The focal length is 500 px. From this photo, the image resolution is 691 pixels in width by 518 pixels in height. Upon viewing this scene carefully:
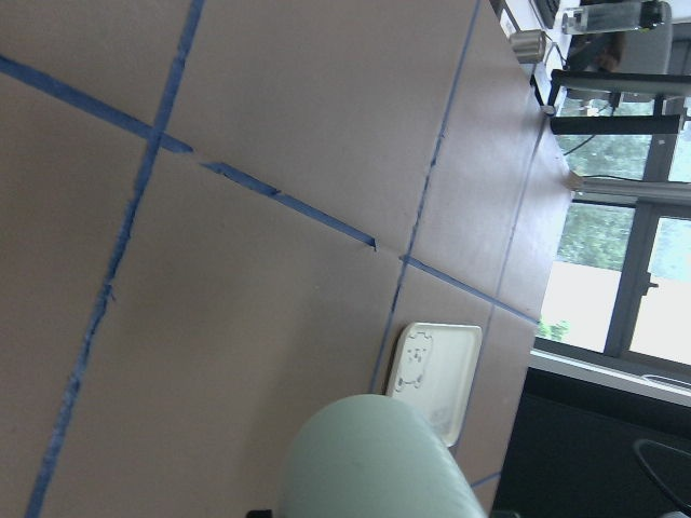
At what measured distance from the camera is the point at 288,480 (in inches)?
6.06

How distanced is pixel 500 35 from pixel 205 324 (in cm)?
66.9

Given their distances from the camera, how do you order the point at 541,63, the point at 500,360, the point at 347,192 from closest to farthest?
the point at 347,192 → the point at 541,63 → the point at 500,360

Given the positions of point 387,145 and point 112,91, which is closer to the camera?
point 112,91

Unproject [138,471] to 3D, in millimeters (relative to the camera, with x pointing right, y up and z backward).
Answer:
(-158, -159, -382)

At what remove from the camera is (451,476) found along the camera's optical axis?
0.154 m

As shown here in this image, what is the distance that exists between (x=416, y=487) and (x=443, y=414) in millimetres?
774

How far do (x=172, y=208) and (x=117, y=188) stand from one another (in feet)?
0.145

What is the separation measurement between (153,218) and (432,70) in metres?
0.430

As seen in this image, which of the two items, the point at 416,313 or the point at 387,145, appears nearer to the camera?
the point at 387,145

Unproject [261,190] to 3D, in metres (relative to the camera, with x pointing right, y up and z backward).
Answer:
(-0.073, 0.062, -0.434)

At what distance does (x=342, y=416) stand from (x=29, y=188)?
9.18 inches

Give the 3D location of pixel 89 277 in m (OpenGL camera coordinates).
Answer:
(-0.166, -0.010, -0.323)

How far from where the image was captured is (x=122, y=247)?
33.9 cm

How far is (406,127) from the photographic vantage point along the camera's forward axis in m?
0.610

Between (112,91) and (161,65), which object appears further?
(161,65)

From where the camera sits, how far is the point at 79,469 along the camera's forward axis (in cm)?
34.1

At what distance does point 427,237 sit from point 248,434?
0.366 meters

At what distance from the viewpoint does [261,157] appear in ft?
1.402

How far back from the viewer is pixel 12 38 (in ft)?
0.876

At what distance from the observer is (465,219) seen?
0.804m

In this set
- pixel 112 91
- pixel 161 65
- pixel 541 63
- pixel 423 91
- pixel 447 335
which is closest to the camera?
pixel 112 91

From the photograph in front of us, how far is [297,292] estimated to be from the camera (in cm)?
49.6
